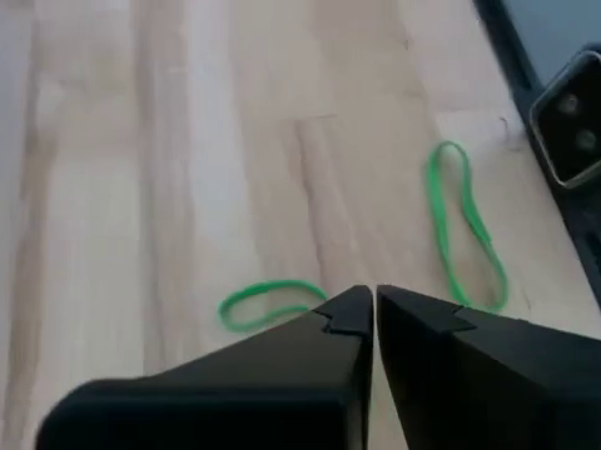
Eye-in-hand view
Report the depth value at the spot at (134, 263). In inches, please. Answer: Approx. 6.6 in
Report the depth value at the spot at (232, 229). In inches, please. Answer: Approx. 6.8 in
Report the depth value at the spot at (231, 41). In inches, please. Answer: Approx. 8.3 in
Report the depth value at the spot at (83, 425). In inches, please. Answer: Approx. 1.4 in
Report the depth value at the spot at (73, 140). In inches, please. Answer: Approx. 7.4 in
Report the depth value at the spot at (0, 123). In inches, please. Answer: Approx. 7.6 in
